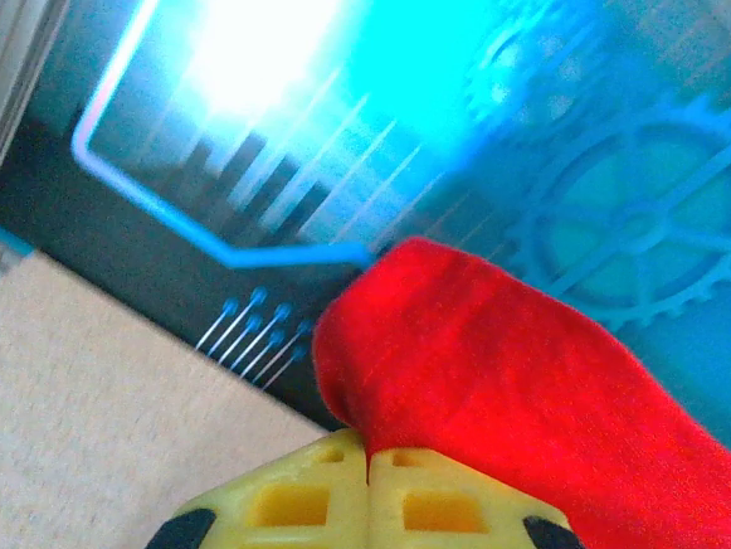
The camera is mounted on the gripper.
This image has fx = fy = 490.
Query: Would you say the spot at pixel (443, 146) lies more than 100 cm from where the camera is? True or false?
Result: False.
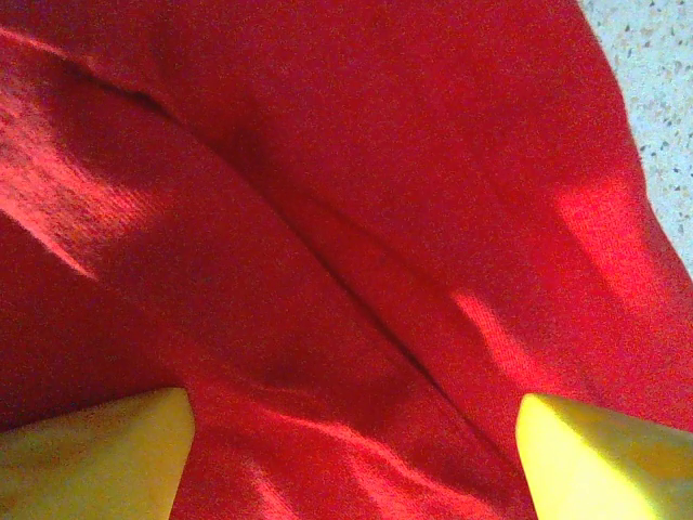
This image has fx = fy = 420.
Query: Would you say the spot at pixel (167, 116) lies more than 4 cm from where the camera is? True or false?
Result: True.
